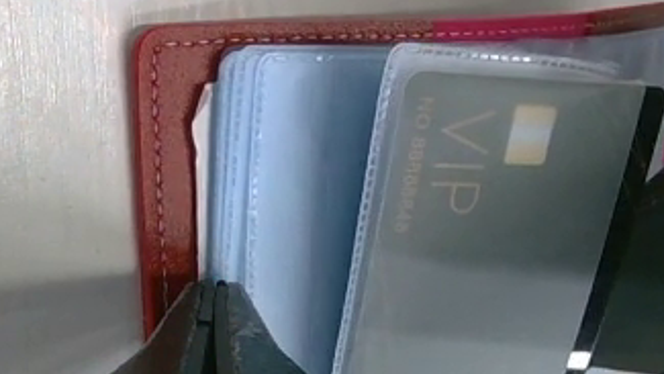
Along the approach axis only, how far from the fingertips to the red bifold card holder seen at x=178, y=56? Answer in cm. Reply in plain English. The approach-axis offset between the TCP and the red bifold card holder seen at x=178, y=56 is 2.3 centimetres.
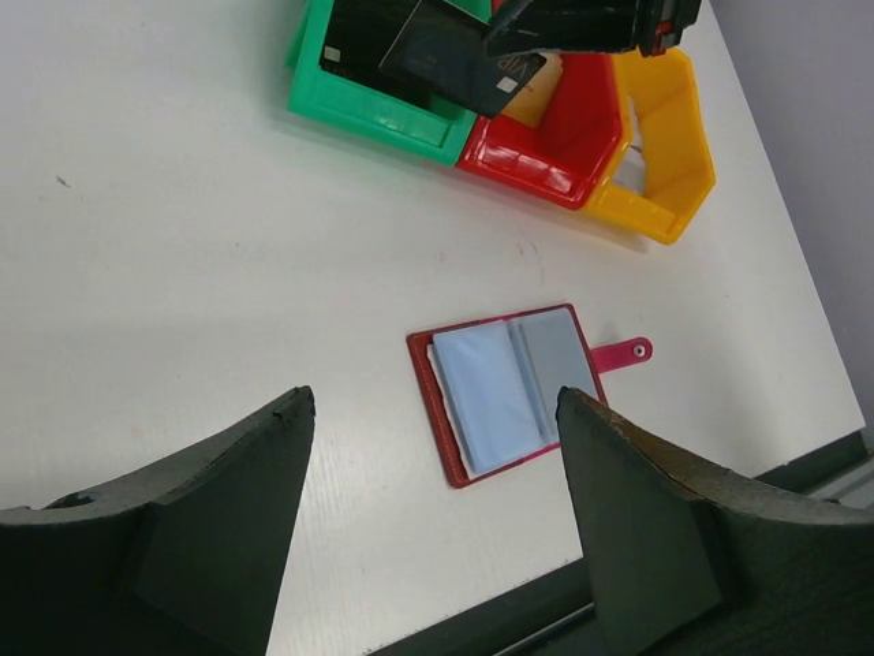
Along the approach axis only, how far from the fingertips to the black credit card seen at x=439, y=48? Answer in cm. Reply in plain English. The approach-axis offset between the TCP and the black credit card seen at x=439, y=48 is 23.3 centimetres.
